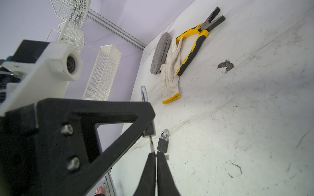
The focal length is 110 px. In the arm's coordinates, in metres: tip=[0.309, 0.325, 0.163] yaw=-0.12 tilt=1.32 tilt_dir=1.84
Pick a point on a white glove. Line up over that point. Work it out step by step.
White glove: at (170, 80)
Where the gripper would land: (153, 157)
Error right in the image ≈ -0.086 m (as if seen from straight overhead; perspective puts the point's pixel right of the landing spot)
Error up in the image ≈ 0.218 m
Image right, in the arm's axes = (cos(yaw), sin(yaw)) = (cos(-0.12), sin(-0.12)) = (0.993, -0.120)
Image up, in the arm's axes = (-sin(yaw), cos(yaw)) = (0.120, 0.993)
Move = error right · image right + error up · image up = -0.086 · (0.993, -0.120) + 0.218 · (0.120, 0.993) = (-0.059, 0.227) m
Target = tip + move = (0.309, 0.325) + (-0.059, 0.227) = (0.250, 0.552) m
Distance to move = √((-0.059)² + 0.227²) = 0.235 m
Lined up already (within 0.02 m)? 0.235 ≥ 0.02, so no
